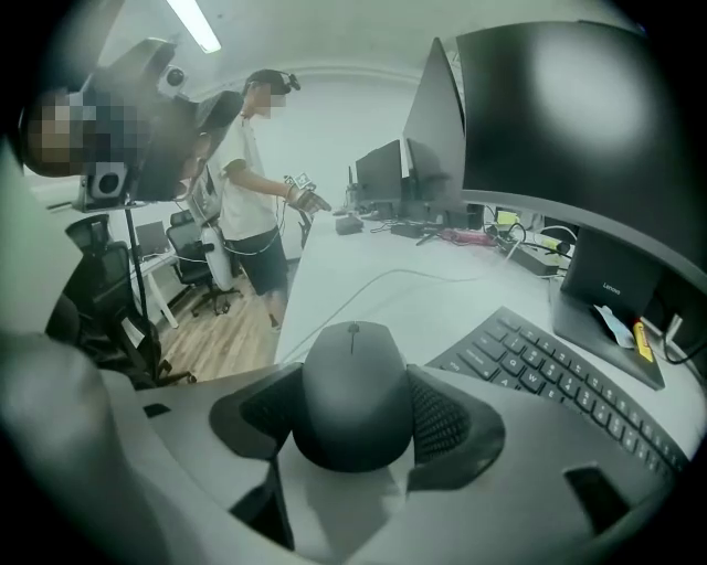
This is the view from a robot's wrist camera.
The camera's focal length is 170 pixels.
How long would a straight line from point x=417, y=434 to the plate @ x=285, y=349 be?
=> I don't see any plate in this image.
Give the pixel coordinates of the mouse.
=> x=354, y=370
